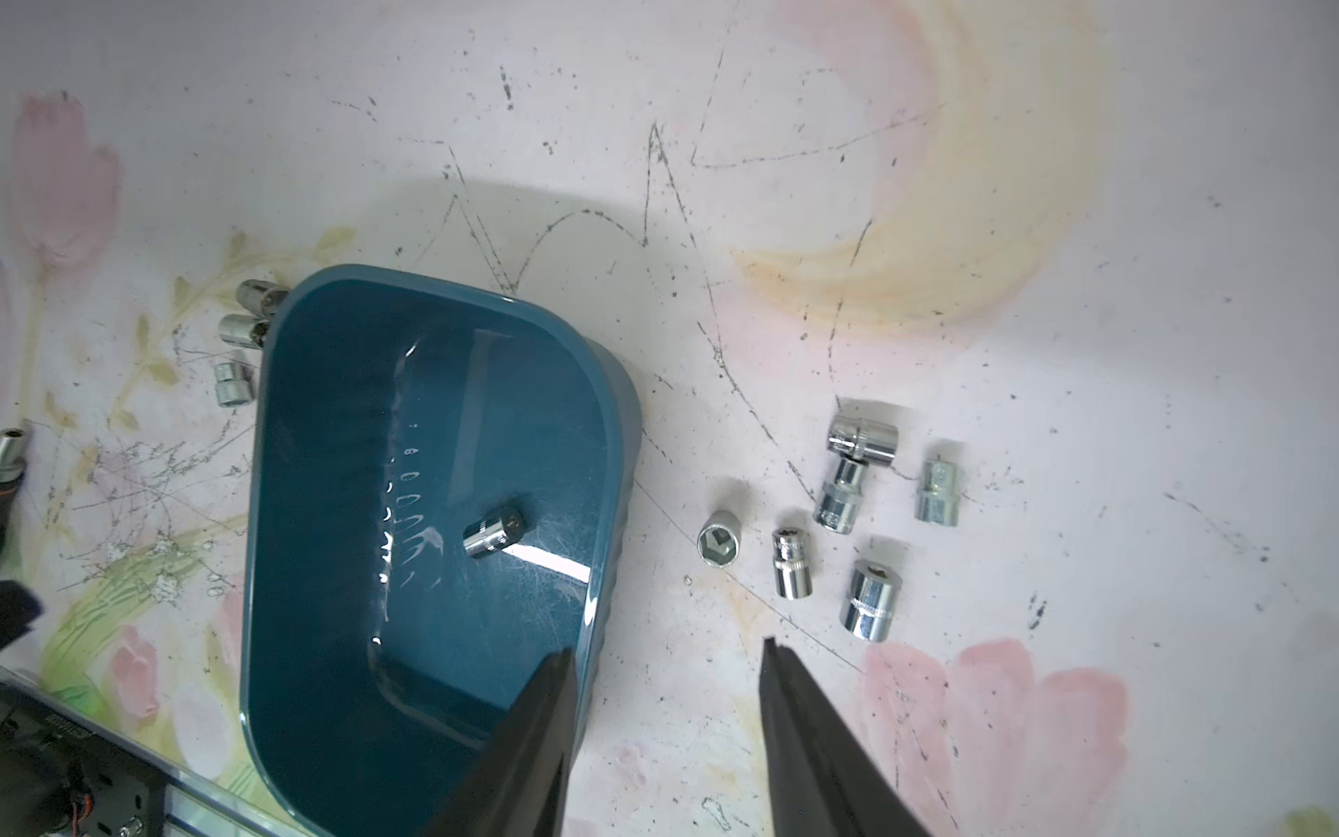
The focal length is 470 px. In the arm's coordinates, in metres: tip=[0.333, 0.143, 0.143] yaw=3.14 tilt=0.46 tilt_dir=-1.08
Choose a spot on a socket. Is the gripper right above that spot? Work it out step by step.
Socket: pixel (492, 537)
Spot straight below the gripper: (725, 516)
Offset right in the picture ≈ -0.117 m
Offset up in the picture ≈ -0.018 m
Picture right, in the arm's axes = (cos(yaw), sin(yaw)) = (cos(3.14), sin(3.14)) = (-1.000, 0.002)
Picture up, in the arm's axes = (-sin(yaw), cos(yaw)) = (-0.002, -1.000)
Move = offset right · picture right + offset up · picture up = -0.117 · (-1.000, 0.002) + (-0.018) · (-0.002, -1.000) = (0.117, 0.018) m
Goal = tip + move = (0.333, 0.143) + (0.117, 0.018) = (0.450, 0.161) m
Distance to move = √(0.117² + 0.018²) = 0.118 m
Lined up (within 0.02 m)? 0.118 ≥ 0.02, so no
